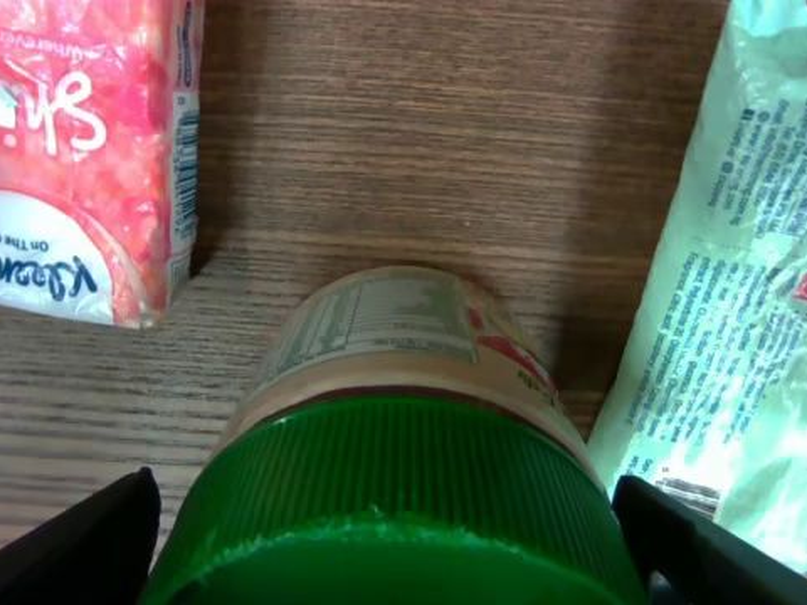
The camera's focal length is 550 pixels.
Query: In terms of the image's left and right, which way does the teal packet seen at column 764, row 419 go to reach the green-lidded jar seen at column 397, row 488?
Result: Left.
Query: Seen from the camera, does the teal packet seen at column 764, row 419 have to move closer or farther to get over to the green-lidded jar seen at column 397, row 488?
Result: Closer.
